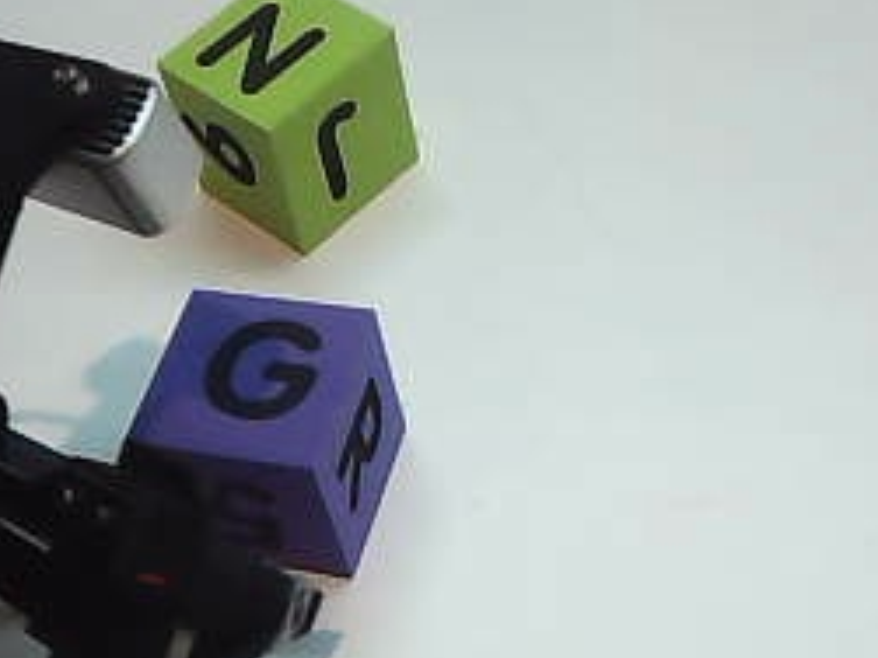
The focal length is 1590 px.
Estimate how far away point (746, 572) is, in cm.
39.8
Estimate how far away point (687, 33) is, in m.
0.506
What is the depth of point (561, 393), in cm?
43.9
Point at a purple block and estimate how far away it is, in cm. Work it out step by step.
Pixel: (271, 404)
Endpoints: (159, 374), (391, 461)
Span in the image = √((391 - 159)² + (461 - 374)²) = 248 px
Actual span ≈ 6.6 cm
Depth = focal length · actual span / span in the image = 1590 · 6.6 / 248 = 42.3 cm
